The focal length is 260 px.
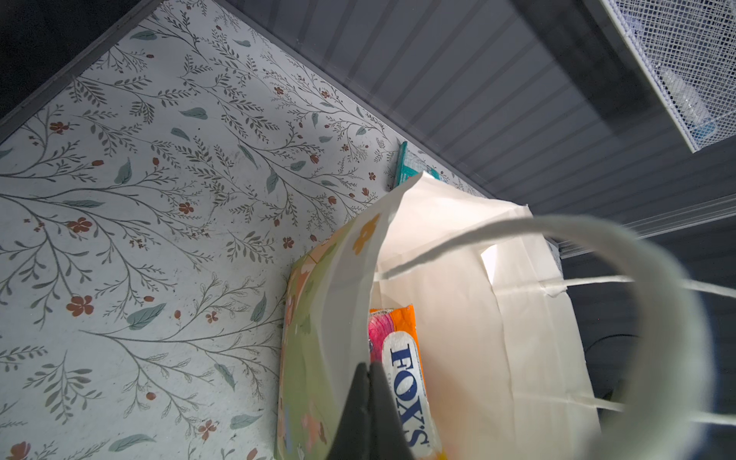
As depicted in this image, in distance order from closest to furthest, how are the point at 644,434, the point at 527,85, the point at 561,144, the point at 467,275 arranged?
the point at 644,434, the point at 467,275, the point at 527,85, the point at 561,144

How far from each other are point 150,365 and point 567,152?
32.32 inches

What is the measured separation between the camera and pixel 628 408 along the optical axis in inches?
4.50

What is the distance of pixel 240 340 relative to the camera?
0.30m

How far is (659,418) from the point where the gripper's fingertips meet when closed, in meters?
0.13

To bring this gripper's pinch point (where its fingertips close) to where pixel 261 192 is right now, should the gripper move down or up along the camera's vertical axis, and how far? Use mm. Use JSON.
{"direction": "up", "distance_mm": 102}

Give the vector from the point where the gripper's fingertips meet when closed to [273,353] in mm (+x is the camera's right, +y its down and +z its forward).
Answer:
(-116, 90, 223)

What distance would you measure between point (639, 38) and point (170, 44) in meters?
0.61

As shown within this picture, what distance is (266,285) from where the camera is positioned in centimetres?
33.8

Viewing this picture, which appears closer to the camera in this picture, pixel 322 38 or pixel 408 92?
pixel 322 38

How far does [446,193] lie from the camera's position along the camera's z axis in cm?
16.9

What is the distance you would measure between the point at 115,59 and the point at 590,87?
29.60 inches

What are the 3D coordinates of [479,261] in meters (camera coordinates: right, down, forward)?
(0.104, 0.027, 0.241)

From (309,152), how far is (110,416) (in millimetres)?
374

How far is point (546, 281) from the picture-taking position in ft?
0.72

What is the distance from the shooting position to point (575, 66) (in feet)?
1.51

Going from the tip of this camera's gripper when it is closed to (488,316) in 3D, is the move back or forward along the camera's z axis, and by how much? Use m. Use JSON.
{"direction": "forward", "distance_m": 0.148}

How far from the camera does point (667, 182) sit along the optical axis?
616 millimetres

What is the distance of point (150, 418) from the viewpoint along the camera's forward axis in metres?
0.25

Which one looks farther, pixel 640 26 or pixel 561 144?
pixel 561 144

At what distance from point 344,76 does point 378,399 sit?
1.964 feet

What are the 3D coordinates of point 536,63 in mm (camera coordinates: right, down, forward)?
(303, -282, 466)

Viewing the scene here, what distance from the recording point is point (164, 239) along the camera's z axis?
0.967 ft

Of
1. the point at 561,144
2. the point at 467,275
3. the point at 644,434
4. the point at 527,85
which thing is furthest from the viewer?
the point at 561,144

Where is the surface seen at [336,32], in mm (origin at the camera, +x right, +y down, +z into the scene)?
(-59, -349, 487)

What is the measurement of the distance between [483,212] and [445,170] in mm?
476

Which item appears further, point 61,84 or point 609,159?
point 609,159
